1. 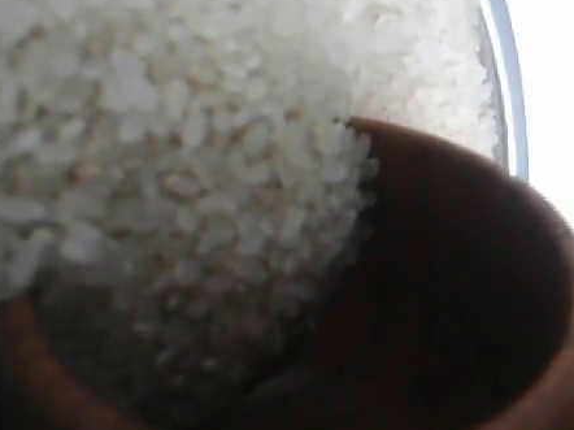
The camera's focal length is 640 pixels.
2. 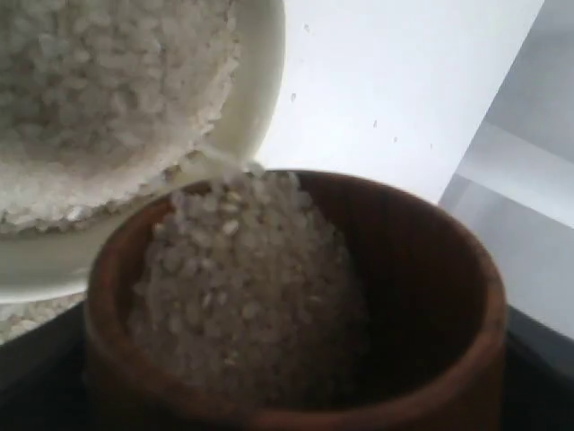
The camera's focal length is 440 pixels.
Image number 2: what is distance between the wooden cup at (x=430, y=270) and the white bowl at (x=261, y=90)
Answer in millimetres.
Approximately 88 millimetres.
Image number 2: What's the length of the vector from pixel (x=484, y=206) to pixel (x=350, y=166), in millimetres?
Approximately 315 millimetres.
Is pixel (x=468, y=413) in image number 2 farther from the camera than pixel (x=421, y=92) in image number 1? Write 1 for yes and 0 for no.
0
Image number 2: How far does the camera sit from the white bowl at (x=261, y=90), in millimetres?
Approximately 157 millimetres.
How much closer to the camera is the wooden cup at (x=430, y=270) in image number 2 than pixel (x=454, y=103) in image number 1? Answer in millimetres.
35 millimetres.
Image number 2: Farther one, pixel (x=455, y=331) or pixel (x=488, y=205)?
Pixel (x=488, y=205).
